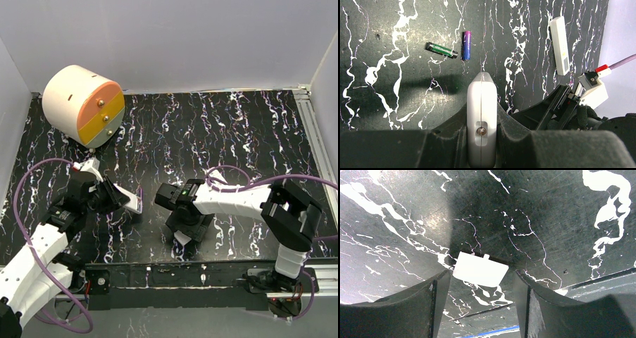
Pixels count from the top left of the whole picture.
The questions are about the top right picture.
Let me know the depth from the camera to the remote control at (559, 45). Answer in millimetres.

372 millimetres.

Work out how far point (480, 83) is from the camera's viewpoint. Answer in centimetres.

8.7 centimetres.

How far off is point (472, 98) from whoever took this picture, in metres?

0.084 metres.

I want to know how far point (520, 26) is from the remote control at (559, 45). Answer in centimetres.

13.6 centimetres.

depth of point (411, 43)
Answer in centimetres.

18.8 centimetres.

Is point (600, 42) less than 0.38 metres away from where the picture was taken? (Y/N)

N.

